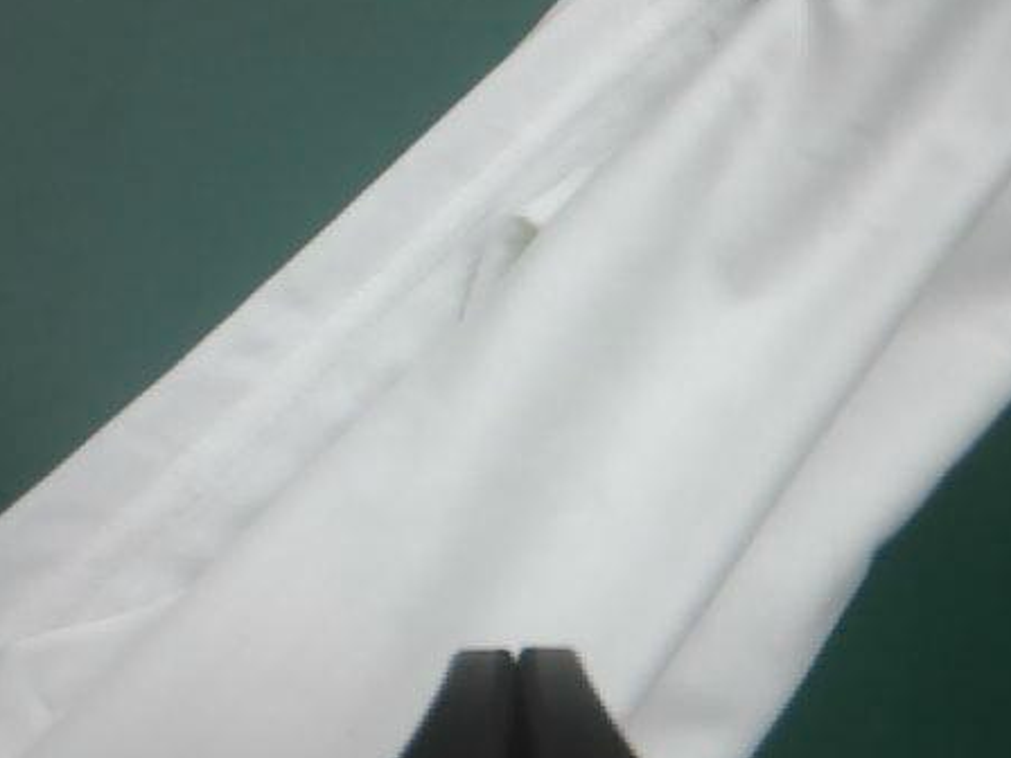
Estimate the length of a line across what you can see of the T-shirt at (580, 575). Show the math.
True size: about 14.6 cm
Edges: (292, 263), (748, 756)
Size in pixels = sqrt((748 - 292)^2 + (756 - 263)^2) = 672 px
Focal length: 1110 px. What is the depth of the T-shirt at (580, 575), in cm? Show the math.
Distance from the camera = focal length * true size / size in pixels = 1110 * 14.6 / 672 = 24.1 cm
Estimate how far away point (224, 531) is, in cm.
22.0
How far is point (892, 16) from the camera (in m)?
0.286
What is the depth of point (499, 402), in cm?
24.2
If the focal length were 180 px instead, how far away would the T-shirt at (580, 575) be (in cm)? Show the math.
Distance from the camera = focal length * true size / size in pixels = 180 * 14.6 / 672 = 3.9 cm
